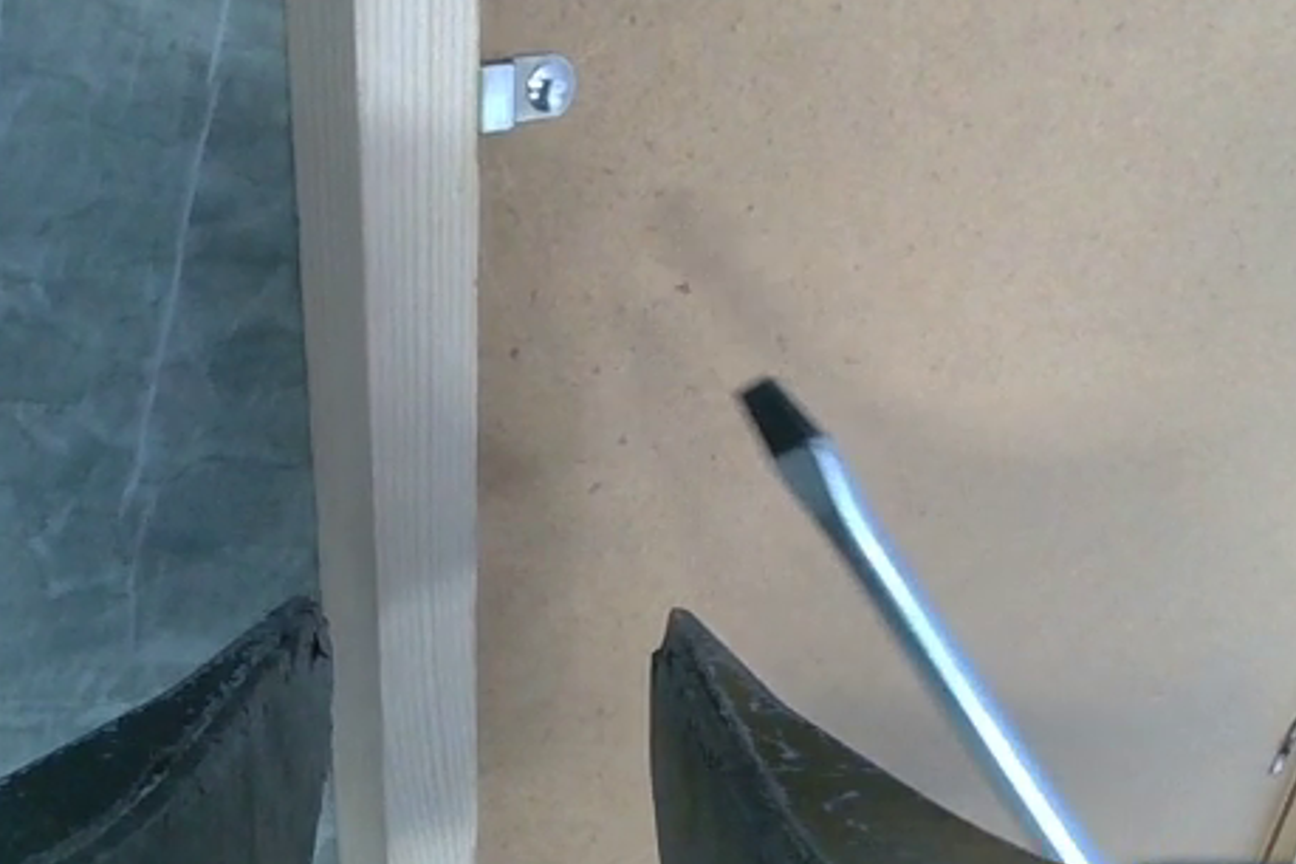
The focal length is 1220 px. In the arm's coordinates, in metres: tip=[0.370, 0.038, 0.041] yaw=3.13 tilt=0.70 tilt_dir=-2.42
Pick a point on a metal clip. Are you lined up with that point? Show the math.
Metal clip: pixel (532, 80)
Spot straight below the gripper: (448, 586)
Offset right in the picture ≈ 0.015 m
Offset up in the picture ≈ 0.061 m
Picture right, in the arm's axes = (cos(yaw), sin(yaw)) = (cos(3.13), sin(3.13)) = (-1.000, 0.012)
Picture up, in the arm's axes = (-sin(yaw), cos(yaw)) = (-0.012, -1.000)
Move = offset right × picture right + offset up × picture up = 0.015 × (-1.000, 0.012) + 0.061 × (-0.012, -1.000) = (-0.016, -0.061) m
Goal = tip + move = (0.370, 0.038) + (-0.016, -0.061) = (0.354, -0.023) m
Length of the move = √((-0.016)² + (-0.061)²) = 0.063 m
Lined up (within 0.02 m)? 0.063 ≥ 0.02, so no
